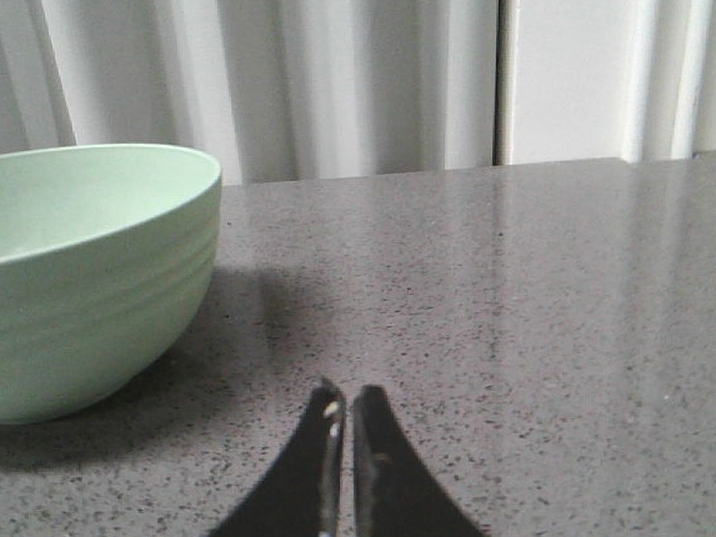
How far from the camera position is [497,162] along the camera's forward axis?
2.141ft

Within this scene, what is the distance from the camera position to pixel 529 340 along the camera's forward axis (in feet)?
1.033

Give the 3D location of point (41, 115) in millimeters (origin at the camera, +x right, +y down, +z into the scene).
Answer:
(-332, -161, 641)

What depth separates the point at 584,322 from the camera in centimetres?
32.7

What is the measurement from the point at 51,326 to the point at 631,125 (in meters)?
0.565

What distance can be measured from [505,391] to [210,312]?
0.183 m

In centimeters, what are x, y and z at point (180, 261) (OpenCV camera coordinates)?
(-7.4, -0.3, 25.4)

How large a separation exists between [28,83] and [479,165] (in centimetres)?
47.6

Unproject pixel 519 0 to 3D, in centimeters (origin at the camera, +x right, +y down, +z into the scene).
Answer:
(14.9, -24.9, 57.2)

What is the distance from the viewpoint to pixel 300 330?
34.0cm

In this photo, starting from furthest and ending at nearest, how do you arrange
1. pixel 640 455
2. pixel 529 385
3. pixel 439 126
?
1. pixel 439 126
2. pixel 529 385
3. pixel 640 455

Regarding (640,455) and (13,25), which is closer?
(640,455)

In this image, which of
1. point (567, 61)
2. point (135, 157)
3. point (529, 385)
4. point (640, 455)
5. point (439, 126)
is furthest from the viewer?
point (439, 126)

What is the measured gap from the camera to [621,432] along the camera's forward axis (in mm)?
247

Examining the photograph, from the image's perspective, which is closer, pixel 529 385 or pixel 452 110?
pixel 529 385

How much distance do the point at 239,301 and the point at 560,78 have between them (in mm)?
404

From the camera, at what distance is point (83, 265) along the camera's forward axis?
8.57 inches

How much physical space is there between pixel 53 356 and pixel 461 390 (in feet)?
0.558

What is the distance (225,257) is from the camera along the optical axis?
0.449 metres

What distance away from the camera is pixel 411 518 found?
7.4 cm

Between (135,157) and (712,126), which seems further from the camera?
(712,126)

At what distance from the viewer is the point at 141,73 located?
0.626 metres

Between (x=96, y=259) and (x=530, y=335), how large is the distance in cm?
21.2
